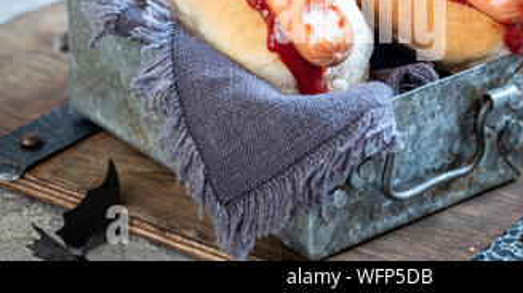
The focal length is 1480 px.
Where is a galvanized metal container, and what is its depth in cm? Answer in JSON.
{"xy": [383, 184], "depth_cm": 59.3}
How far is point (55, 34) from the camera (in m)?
0.786
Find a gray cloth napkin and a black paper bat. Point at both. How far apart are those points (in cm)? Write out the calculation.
Gray cloth napkin: pixel (239, 114), depth ≈ 56.8 cm
Black paper bat: pixel (91, 212), depth ≈ 61.2 cm
Offset across the image ≈ 7.7 cm
Depth offset = 61.2 - 56.8 = 4.4 cm
Distance = sqrt(offset across the image^2 + depth offset^2) = sqrt(7.7^2 + 4.4^2) = 8.9 cm
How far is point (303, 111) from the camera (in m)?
0.563
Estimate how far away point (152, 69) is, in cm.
59.4
